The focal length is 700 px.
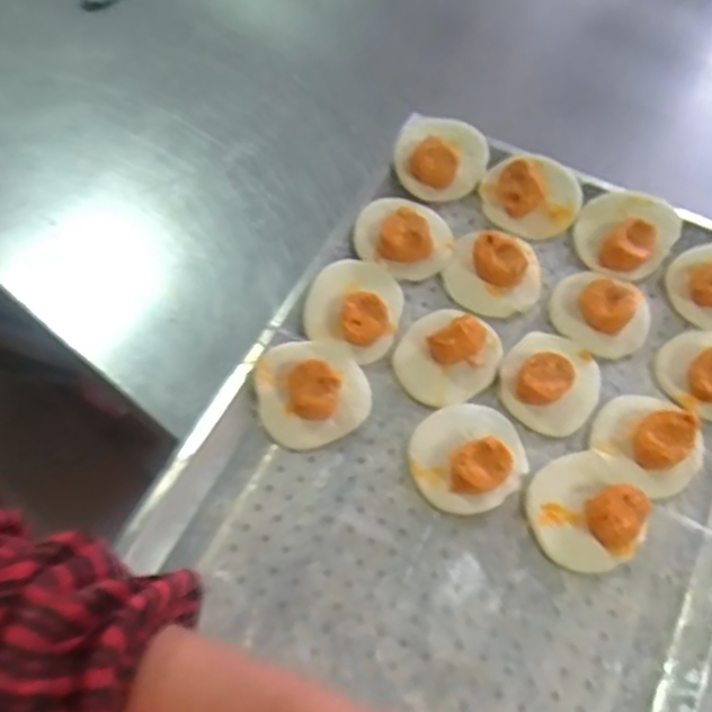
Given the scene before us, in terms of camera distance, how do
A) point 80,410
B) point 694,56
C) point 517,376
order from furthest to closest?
point 694,56 → point 80,410 → point 517,376

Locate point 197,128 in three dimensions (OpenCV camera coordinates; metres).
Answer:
(-0.158, -0.224, 0.701)

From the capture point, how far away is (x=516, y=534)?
1.640 ft

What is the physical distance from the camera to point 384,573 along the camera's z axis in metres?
0.48

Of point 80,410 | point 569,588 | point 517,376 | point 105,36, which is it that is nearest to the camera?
point 569,588

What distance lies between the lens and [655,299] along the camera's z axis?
0.62 metres

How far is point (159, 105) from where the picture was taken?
71.9 centimetres

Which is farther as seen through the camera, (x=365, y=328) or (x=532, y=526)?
(x=365, y=328)

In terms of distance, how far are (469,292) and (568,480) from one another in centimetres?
18.0

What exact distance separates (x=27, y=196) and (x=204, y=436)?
11.43 inches

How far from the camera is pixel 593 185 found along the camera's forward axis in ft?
2.20

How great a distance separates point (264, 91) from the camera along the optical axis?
0.75 meters

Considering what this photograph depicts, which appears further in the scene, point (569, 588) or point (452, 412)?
point (452, 412)

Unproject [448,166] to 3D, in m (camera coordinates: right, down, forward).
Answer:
(0.084, -0.172, 0.657)

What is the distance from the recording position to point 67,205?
2.042ft

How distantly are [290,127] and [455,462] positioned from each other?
403mm

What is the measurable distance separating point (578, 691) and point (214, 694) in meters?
0.29

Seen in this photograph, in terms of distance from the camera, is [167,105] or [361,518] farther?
[167,105]

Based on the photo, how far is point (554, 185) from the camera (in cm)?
65.6

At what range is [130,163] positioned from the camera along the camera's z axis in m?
0.66

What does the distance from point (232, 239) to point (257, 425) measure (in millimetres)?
192

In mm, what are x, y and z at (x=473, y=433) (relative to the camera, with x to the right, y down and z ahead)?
(88, 59, 532)

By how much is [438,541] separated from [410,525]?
2.2 cm
